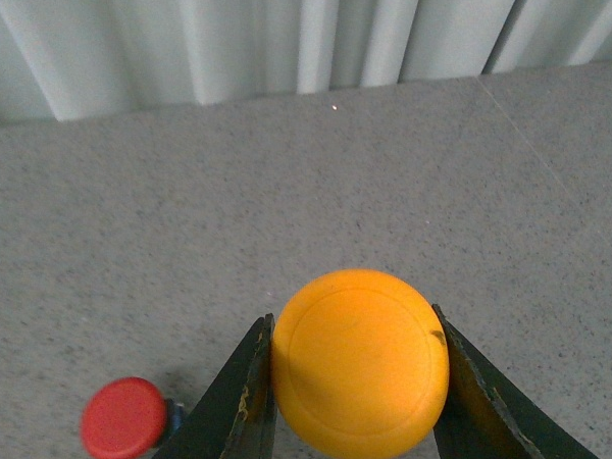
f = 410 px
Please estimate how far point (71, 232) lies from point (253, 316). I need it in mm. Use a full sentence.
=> The actual distance between point (71, 232) and point (253, 316) is close to 170 mm.
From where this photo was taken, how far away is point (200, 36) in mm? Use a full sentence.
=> Along the camera's viewing axis, point (200, 36) is 385 mm out.
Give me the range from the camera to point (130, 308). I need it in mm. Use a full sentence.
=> From where the picture was taken, point (130, 308) is about 297 mm away.
